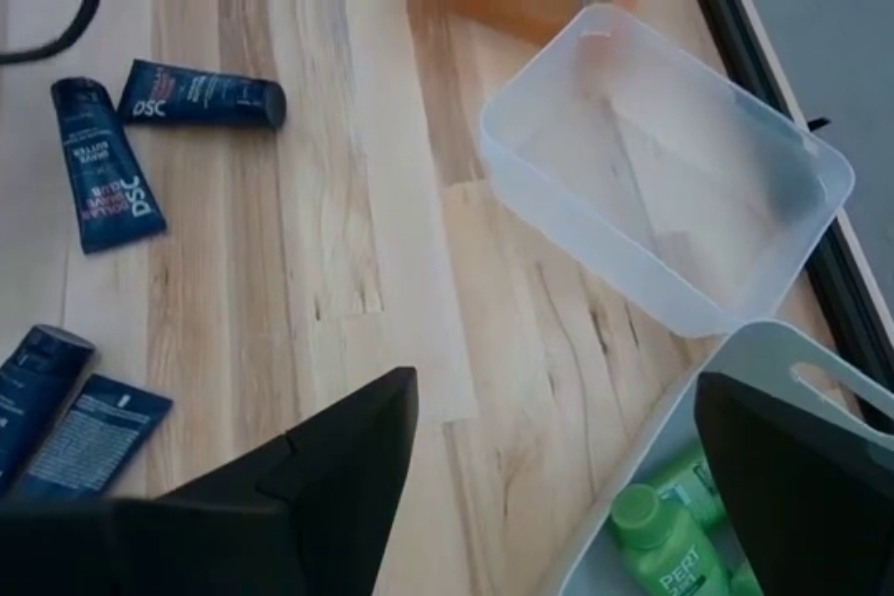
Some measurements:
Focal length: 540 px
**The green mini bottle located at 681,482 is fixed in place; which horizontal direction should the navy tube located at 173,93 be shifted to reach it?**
right

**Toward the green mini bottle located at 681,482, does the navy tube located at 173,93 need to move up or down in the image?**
down

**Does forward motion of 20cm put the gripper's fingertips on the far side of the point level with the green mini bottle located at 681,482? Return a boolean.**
True

